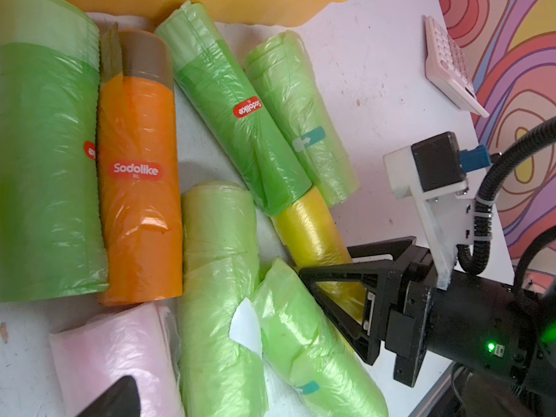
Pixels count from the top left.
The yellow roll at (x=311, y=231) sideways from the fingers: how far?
right: 1.0 cm

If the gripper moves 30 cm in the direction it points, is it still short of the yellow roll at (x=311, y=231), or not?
no

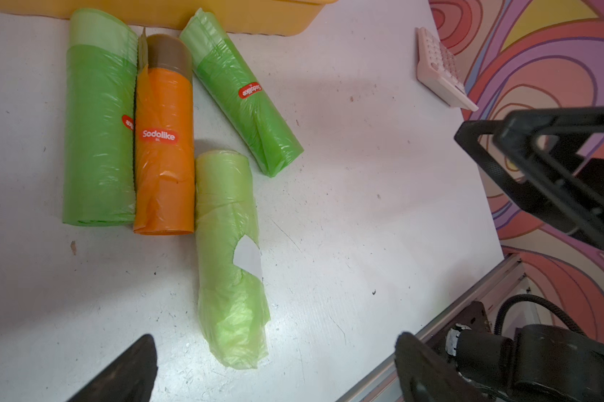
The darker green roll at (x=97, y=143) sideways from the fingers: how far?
left: 11.8 cm

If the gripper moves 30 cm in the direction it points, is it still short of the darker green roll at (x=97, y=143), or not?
no

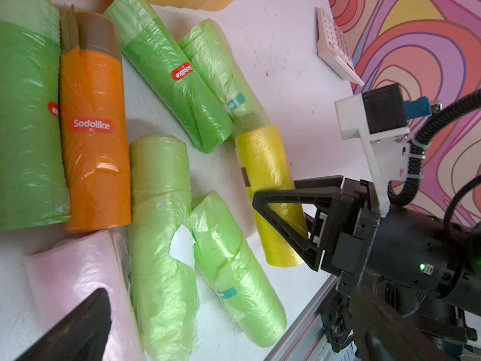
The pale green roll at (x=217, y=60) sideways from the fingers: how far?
left: 1.0 cm

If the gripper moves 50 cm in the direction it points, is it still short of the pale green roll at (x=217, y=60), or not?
no

